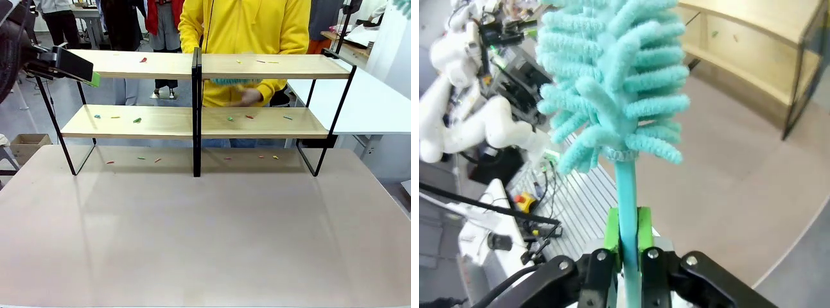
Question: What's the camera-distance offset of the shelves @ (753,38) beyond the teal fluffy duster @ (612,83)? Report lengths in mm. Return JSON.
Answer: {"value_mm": 405}

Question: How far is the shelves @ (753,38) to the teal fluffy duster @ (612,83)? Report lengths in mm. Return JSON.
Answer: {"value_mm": 606}

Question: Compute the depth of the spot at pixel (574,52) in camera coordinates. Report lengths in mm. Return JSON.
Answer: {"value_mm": 91}

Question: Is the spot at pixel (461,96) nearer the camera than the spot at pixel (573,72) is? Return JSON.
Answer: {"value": false}

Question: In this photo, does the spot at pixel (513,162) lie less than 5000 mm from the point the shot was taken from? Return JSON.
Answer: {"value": true}

